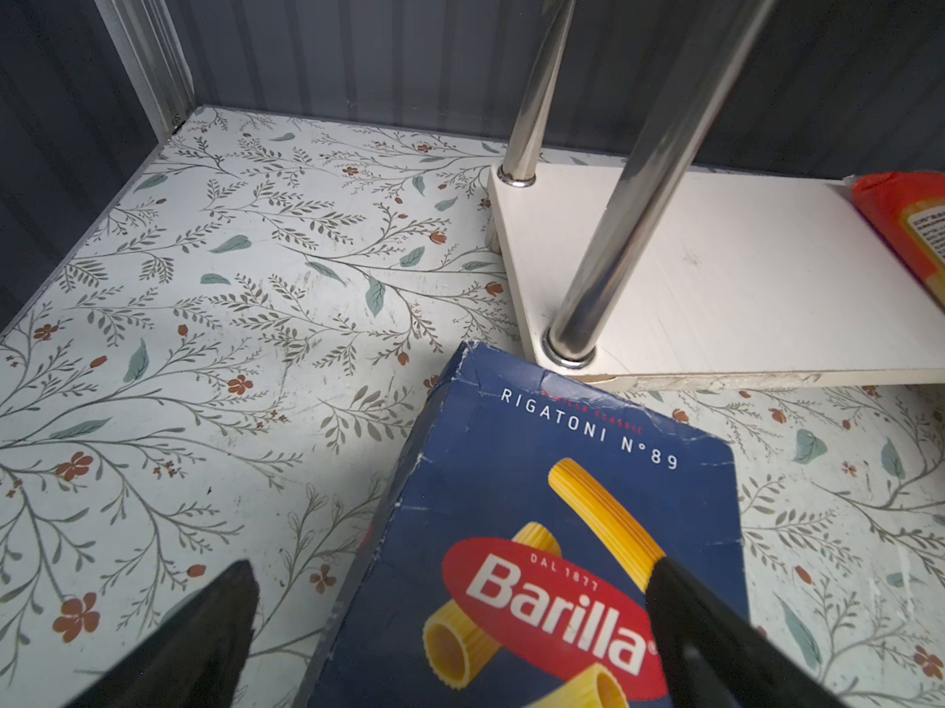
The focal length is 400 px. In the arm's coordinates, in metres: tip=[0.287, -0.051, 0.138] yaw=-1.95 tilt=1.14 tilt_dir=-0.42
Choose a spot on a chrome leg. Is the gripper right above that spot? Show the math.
Chrome leg: pixel (720, 38)
Going straight down, the gripper lands at: (434, 620)
Gap right in the image ~ 0.072 m
Gap up in the image ~ 0.116 m
Image right, in the arm's axes = (cos(yaw), sin(yaw)) = (cos(-1.95), sin(-1.95)) = (-0.370, -0.929)
Image up, in the arm's axes = (-sin(yaw), cos(yaw)) = (0.929, -0.370)
Move = gap right * image right + gap up * image up = 0.072 * (-0.370, -0.929) + 0.116 * (0.929, -0.370) = (0.081, -0.110) m
Target = tip + move = (0.287, -0.051) + (0.081, -0.110) = (0.368, -0.161) m
Length of the move = sqrt(0.081**2 + (-0.110)**2) = 0.137 m
Lined up (within 0.02 m)? 0.137 >= 0.02, so no
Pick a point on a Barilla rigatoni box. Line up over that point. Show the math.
Barilla rigatoni box: pixel (492, 598)
Going straight down, the gripper lands at: (434, 620)
Gap right in the image ~ 0.021 m
Gap up in the image ~ 0.006 m
Image right, in the arm's axes = (cos(yaw), sin(yaw)) = (cos(-1.95), sin(-1.95)) = (-0.370, -0.929)
Image up, in the arm's axes = (-sin(yaw), cos(yaw)) = (0.929, -0.370)
Move = gap right * image right + gap up * image up = 0.021 * (-0.370, -0.929) + 0.006 * (0.929, -0.370) = (-0.002, -0.022) m
Target = tip + move = (0.287, -0.051) + (-0.002, -0.022) = (0.285, -0.073) m
Length of the move = sqrt((-0.002)**2 + (-0.022)**2) = 0.022 m
Lined up already (within 0.02 m)? 0.022 >= 0.02, so no
